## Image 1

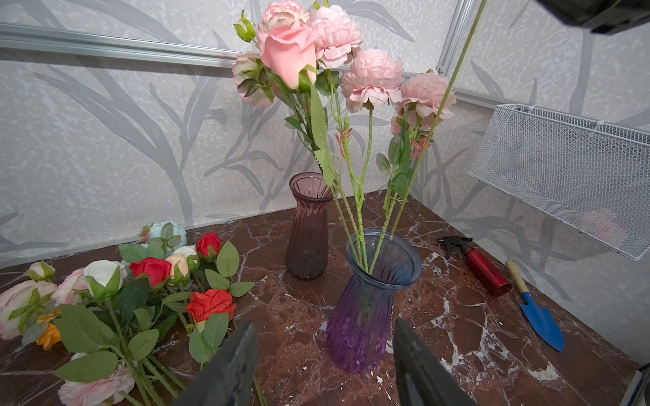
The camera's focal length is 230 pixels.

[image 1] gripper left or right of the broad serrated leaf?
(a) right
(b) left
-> (a)
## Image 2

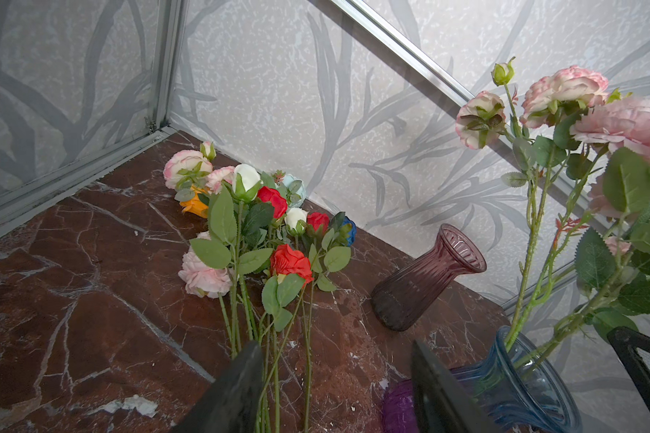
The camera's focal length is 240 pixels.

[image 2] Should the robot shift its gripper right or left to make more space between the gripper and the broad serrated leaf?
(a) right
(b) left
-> (b)
